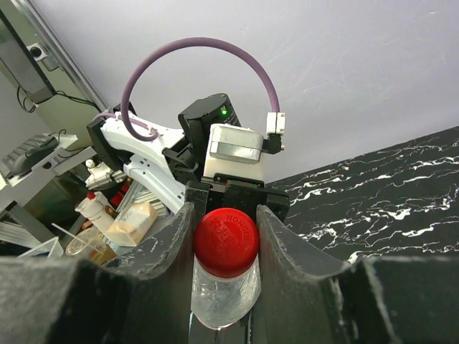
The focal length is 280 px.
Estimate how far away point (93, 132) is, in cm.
50.1
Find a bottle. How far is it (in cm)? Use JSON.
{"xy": [219, 229], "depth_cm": 12.5}
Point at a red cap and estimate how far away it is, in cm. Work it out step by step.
Location: (226, 241)
Opposite edges: (226, 208), (226, 277)
Size in pixels = 277 − 208 = 69 px
True size ≈ 3.0 cm
Depth = focal length × true size / size in pixels = 280 × 3.0 / 69 = 12.2 cm
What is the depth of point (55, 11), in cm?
67.3
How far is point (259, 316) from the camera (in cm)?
52.8
